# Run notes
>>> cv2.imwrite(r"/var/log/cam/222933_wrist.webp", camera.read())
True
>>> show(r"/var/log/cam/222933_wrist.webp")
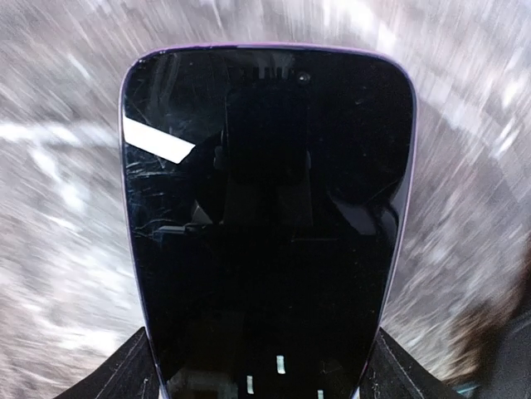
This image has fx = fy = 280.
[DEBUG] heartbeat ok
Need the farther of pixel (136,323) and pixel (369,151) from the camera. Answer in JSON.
{"estimate": "pixel (136,323)"}
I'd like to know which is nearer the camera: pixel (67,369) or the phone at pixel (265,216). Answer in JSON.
{"estimate": "phone at pixel (265,216)"}
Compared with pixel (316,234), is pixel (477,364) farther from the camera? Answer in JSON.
{"estimate": true}
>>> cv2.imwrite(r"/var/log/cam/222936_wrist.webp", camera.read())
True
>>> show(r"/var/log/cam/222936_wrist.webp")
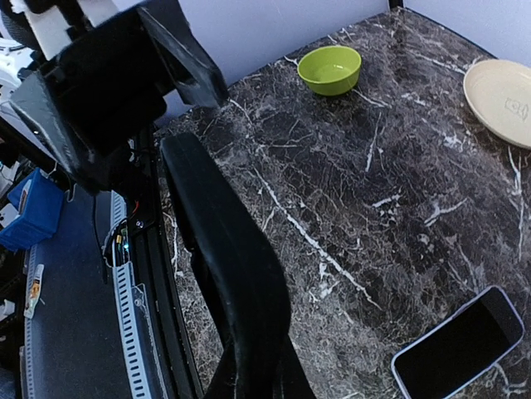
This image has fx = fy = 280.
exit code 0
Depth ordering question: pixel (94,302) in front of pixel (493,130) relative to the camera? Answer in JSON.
{"estimate": false}
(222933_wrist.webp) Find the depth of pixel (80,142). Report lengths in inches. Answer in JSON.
{"estimate_in": 4.8}
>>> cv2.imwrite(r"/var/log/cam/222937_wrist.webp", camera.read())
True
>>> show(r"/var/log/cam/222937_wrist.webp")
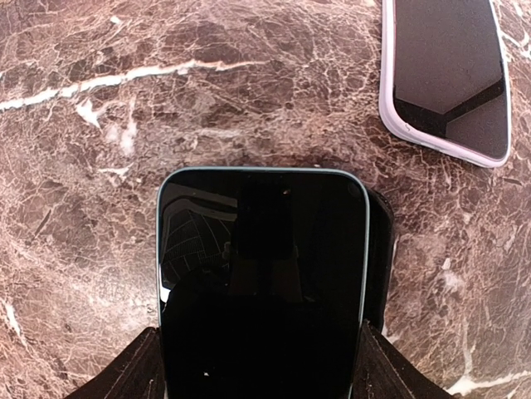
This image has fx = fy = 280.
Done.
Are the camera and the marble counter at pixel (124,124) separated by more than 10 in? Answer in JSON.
{"estimate": false}
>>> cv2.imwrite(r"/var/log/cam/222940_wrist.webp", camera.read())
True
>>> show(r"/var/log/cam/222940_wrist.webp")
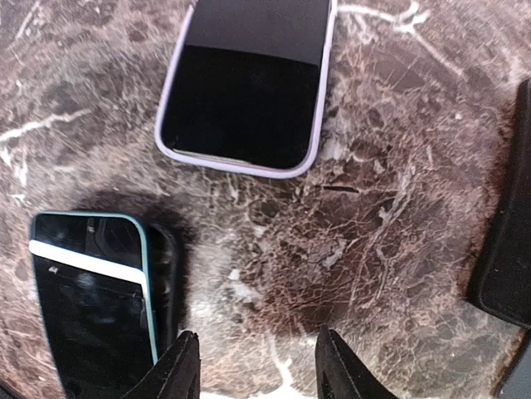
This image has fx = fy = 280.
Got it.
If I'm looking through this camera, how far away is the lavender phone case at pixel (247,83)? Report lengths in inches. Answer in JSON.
{"estimate_in": 4.8}
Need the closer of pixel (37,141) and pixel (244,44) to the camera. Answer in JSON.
{"estimate": "pixel (244,44)"}
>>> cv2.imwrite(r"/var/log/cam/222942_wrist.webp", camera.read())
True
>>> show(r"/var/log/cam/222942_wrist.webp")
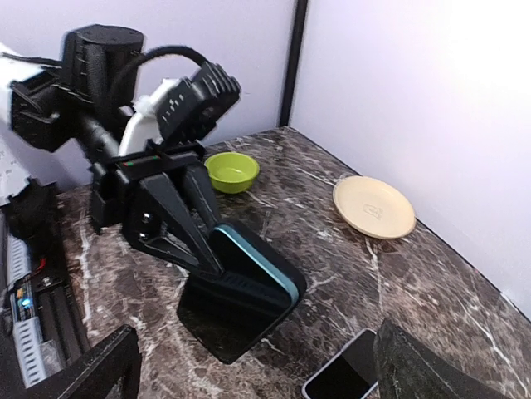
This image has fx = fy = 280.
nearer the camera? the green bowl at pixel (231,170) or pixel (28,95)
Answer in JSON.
{"estimate": "pixel (28,95)"}
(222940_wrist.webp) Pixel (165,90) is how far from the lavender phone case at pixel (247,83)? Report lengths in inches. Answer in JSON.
{"estimate_in": 1.6}
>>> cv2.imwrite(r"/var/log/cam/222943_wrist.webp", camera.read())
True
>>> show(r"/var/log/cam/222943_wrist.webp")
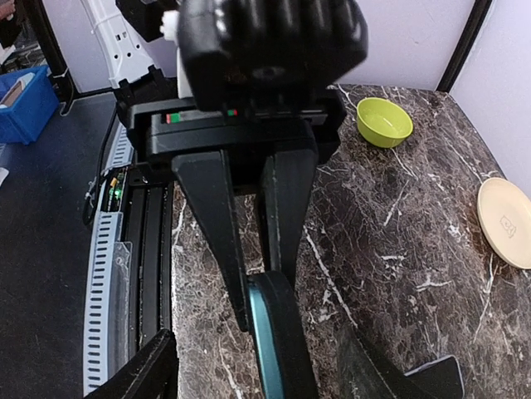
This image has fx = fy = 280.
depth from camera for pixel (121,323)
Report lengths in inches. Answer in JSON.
{"estimate_in": 12.5}
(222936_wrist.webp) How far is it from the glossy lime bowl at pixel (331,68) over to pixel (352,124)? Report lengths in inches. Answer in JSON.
{"estimate_in": 5.5}
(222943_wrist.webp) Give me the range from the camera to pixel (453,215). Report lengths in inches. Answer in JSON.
{"estimate_in": 16.7}
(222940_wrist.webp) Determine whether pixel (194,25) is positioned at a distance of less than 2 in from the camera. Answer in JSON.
{"estimate": false}
